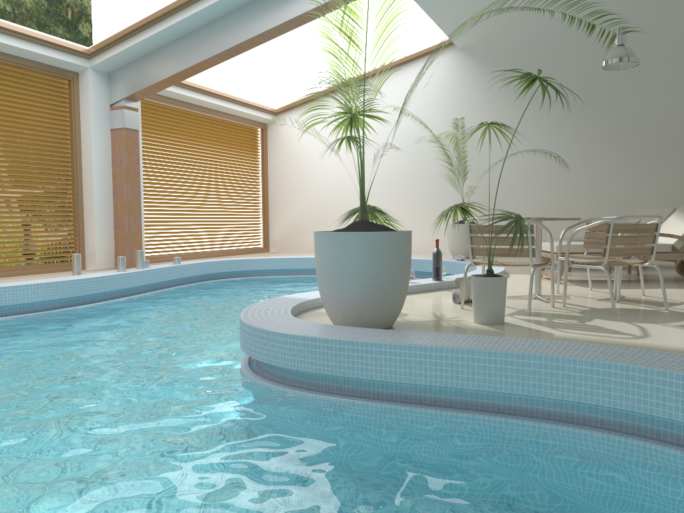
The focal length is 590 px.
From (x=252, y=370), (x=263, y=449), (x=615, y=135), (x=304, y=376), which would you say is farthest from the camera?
(x=615, y=135)

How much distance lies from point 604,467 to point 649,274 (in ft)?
19.8

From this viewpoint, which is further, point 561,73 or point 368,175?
point 368,175

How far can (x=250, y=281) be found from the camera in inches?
384

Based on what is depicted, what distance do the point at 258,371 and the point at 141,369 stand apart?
784mm

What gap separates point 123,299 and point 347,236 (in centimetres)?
488

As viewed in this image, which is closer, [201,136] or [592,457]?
[592,457]

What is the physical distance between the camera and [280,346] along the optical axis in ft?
11.2

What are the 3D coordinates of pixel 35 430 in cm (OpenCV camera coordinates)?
(-144, 82, 279)

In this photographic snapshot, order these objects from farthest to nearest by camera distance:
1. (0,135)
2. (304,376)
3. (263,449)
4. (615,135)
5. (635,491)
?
(615,135) > (0,135) > (304,376) > (263,449) > (635,491)

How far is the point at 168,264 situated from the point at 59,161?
226 cm

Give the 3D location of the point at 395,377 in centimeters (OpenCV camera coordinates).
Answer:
(28, 63, 308)

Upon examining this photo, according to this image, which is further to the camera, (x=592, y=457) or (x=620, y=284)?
(x=620, y=284)

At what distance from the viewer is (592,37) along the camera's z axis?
35.5 feet

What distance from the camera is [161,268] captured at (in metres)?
8.55

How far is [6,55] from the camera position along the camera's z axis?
7.92 m

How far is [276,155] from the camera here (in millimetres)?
13774

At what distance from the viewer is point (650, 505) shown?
6.55 feet

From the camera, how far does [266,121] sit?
13.6m

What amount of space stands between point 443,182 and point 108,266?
6.64m

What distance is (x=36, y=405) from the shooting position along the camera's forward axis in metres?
3.19

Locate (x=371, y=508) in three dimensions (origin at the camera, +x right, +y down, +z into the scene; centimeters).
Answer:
(10, 85, 200)

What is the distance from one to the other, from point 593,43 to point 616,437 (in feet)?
33.0
